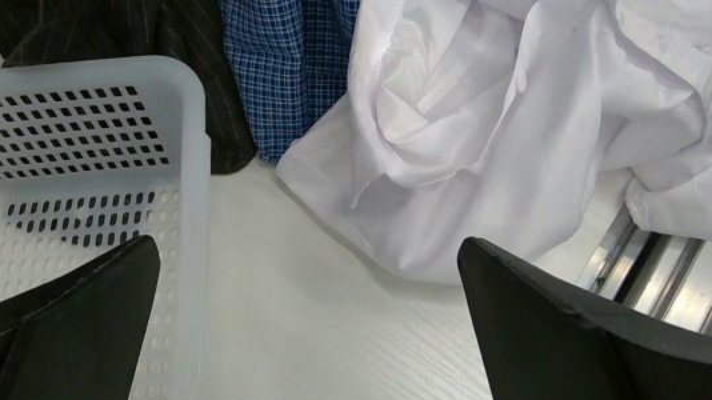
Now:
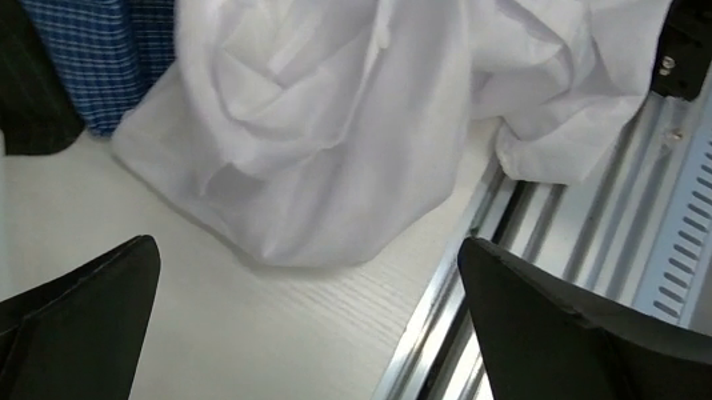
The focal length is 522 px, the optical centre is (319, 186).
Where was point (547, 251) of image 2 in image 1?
[678, 307]
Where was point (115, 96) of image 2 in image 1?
[285, 129]
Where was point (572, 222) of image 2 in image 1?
[709, 279]
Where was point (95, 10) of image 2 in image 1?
[281, 57]
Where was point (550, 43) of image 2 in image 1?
[680, 90]
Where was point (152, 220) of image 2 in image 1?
[302, 235]
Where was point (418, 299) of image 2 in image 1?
hidden
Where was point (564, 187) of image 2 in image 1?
[701, 242]
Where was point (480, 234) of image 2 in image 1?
[607, 280]
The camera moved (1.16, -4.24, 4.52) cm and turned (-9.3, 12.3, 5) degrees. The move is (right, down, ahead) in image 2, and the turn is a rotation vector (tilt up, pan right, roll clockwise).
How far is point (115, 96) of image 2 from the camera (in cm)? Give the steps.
In image 1: (285, 129)
Lens distortion: small
Corrected for the turn = (285, 129) rotated by (9.3, -12.3, -5) degrees = (157, 45)
Disparity in y = 45 - 96 = -51 px
Pixels from centre = 45 - 186 = -141 px
Depth = (focal length * move down - pixels from centre * move ahead) / disparity = (522 * (-4.24) - (-141) * 4.52) / (-51) = (-2213.28 - (-637.32)) / (-51) = -1575.96 / (-51) = 30.9 cm
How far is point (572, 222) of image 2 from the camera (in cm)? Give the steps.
In image 1: (709, 279)
Lens distortion: small
Corrected for the turn = (709, 279) rotated by (9.3, -12.3, -5) degrees = (556, 162)
Disparity in y = 162 - 222 = -60 px
Pixels from centre = 162 - 186 = -24 px
Depth = (focal length * move down - pixels from centre * move ahead) / disparity = (522 * (-4.24) - (-24) * 4.52) / (-60) = (-2213.28 - (-108.48)) / (-60) = -2104.8 / (-60) = 35.1 cm
